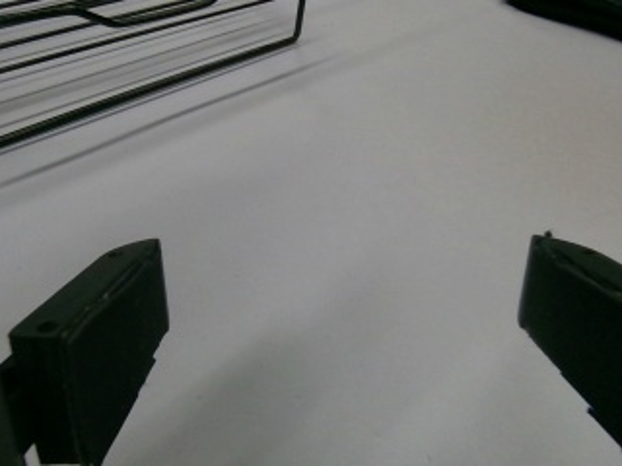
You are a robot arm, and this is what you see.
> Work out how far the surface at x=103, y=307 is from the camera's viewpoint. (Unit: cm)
6.9 cm
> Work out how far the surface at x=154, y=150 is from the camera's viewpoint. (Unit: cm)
19.9 cm
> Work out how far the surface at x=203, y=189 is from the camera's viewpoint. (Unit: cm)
18.7 cm
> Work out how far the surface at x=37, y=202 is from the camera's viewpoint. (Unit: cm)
17.2 cm
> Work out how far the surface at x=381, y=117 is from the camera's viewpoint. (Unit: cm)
23.4 cm
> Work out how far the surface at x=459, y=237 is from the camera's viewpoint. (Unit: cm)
18.5 cm
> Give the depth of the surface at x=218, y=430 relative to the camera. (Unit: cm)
12.7 cm
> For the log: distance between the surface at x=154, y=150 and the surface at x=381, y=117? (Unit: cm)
12.2 cm
